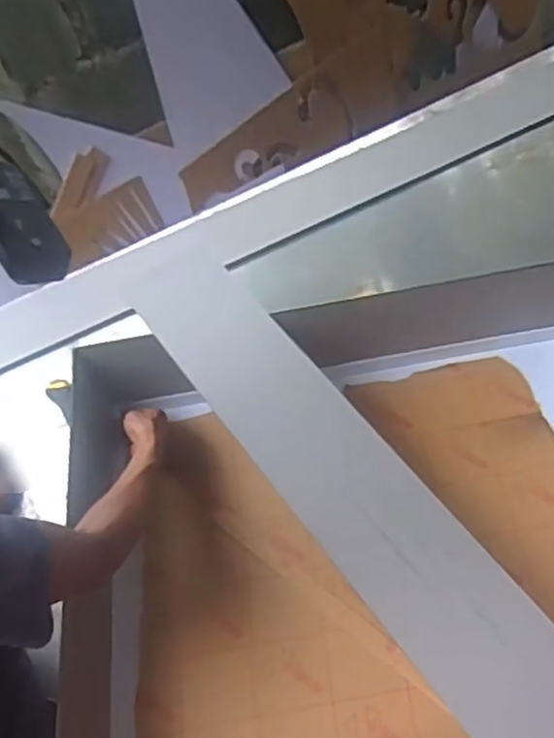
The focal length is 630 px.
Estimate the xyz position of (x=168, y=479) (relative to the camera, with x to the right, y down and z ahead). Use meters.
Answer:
(-0.157, 0.178, 0.967)

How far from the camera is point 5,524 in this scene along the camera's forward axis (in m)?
0.550

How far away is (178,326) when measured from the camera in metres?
1.034

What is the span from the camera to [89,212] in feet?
6.467

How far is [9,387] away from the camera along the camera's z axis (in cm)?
120.0

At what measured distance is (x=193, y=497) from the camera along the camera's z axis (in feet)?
3.143

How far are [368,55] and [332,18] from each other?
0.446 ft

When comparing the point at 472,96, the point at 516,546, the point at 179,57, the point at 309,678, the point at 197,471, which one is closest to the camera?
the point at 309,678

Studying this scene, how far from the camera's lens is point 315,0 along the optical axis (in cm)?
194.8

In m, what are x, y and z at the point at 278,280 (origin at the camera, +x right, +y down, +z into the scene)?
(0.015, -0.127, 1.243)

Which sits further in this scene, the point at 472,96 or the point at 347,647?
the point at 472,96

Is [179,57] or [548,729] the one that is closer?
[548,729]

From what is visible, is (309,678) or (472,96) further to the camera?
(472,96)

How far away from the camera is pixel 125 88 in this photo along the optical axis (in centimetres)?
188.7

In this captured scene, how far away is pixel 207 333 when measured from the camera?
1004 millimetres

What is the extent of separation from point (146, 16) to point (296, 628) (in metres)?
1.513

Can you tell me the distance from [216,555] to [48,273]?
47.7 centimetres

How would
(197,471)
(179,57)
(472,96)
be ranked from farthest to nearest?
(179,57), (472,96), (197,471)

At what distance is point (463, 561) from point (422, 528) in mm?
69

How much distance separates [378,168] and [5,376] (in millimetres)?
797

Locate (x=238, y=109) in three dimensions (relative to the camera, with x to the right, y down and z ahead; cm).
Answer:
(-7.3, -61.5, 199.7)

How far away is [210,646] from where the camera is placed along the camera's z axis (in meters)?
0.806

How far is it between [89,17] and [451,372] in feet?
4.030
